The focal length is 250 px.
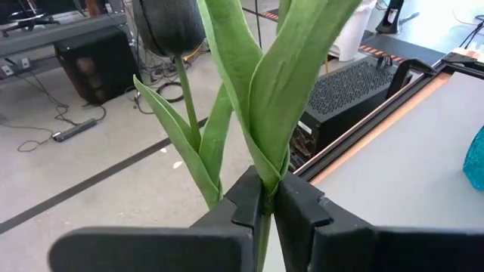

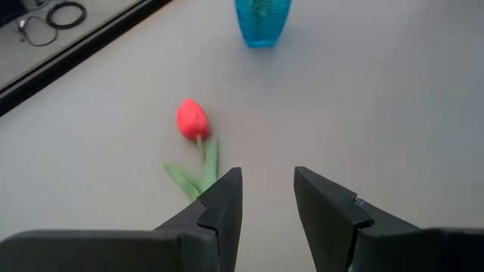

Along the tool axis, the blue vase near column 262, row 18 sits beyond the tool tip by 22.5 centimeters.
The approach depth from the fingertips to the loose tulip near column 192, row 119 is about 15.2 centimeters.
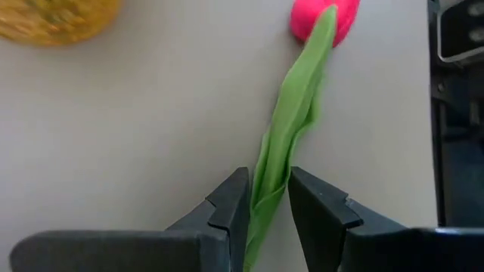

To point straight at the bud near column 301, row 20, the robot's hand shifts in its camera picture up.
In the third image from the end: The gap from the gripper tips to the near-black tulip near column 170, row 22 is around 9.5 centimeters.
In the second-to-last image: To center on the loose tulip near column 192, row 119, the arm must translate left.
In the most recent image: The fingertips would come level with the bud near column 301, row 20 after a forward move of 3.3 centimeters.
